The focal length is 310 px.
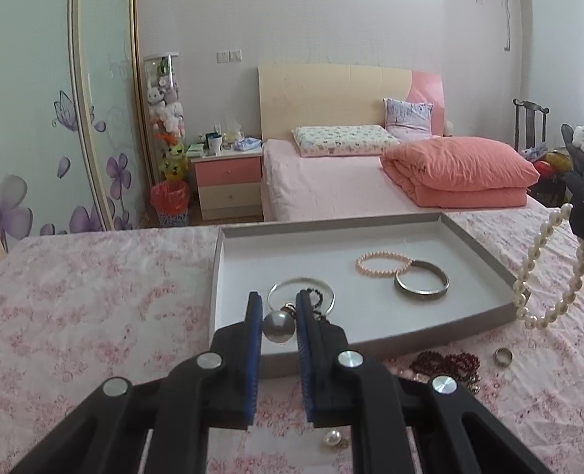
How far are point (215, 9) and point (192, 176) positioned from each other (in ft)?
4.077

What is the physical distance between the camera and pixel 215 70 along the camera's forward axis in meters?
1.924

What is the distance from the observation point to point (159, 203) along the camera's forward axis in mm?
1867

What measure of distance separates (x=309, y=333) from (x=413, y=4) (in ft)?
8.931

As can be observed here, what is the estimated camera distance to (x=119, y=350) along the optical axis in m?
0.250

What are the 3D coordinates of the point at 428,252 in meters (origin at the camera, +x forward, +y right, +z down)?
(0.392, 0.186, 0.022)

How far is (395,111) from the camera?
2047 millimetres

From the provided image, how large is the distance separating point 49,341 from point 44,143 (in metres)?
1.106

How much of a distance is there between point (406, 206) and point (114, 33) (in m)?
1.945

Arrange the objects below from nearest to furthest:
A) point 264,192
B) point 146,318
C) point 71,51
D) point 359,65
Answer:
point 146,318, point 71,51, point 264,192, point 359,65

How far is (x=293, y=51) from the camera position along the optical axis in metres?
1.932

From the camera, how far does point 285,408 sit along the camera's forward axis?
0.212 meters

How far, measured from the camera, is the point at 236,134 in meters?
2.041

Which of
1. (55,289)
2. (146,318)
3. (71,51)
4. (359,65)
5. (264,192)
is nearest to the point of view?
(146,318)

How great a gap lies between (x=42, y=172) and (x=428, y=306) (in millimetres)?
1330

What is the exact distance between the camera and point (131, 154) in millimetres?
1804

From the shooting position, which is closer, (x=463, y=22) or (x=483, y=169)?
(x=483, y=169)

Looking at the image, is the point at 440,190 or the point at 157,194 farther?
the point at 157,194

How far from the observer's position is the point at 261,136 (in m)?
2.125

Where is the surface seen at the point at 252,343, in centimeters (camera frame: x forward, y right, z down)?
(8.4, -1.1, 3.1)

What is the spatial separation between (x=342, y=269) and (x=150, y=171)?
86.94 inches

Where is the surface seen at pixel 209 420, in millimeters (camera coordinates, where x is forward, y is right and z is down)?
(61, -19, 43)

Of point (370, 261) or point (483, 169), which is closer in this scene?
point (370, 261)
